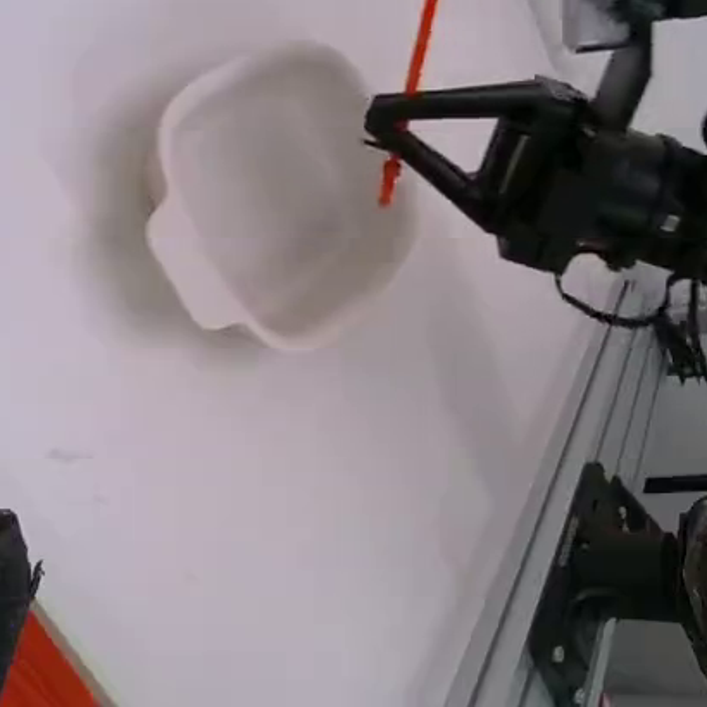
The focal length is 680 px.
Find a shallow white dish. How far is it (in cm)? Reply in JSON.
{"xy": [269, 233], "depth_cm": 38.9}
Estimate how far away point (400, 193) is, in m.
0.442
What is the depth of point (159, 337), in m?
0.319
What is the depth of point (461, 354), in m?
0.532
